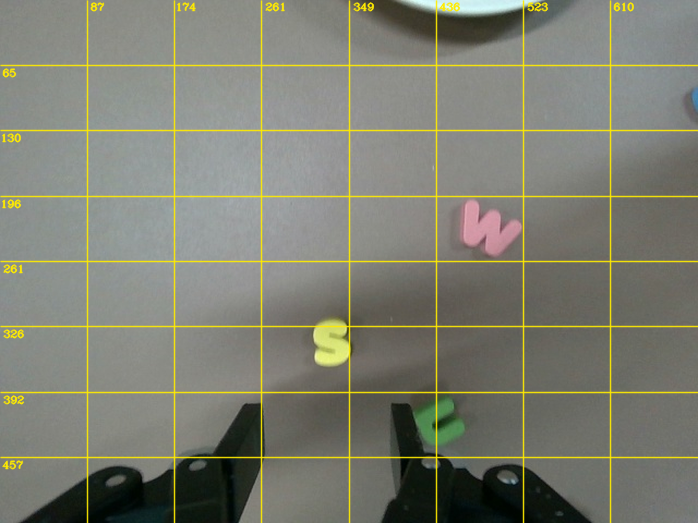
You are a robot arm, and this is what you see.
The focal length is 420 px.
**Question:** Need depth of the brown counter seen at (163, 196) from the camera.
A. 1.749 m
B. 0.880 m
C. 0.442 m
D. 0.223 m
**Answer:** D. 0.223 m

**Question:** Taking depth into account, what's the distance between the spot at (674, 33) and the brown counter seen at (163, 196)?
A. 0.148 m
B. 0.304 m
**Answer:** B. 0.304 m

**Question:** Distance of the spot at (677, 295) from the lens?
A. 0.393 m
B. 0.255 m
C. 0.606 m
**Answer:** B. 0.255 m

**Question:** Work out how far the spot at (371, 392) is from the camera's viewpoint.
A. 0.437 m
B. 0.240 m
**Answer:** B. 0.240 m

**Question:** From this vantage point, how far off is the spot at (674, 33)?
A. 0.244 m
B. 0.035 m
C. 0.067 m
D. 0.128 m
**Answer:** A. 0.244 m

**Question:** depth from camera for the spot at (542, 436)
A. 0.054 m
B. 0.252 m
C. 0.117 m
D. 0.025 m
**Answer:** B. 0.252 m

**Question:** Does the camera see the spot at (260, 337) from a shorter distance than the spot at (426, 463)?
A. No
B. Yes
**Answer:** A. No

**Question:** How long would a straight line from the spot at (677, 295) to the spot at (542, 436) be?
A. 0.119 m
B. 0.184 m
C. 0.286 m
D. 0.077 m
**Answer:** A. 0.119 m

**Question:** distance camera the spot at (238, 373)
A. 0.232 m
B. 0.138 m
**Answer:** A. 0.232 m

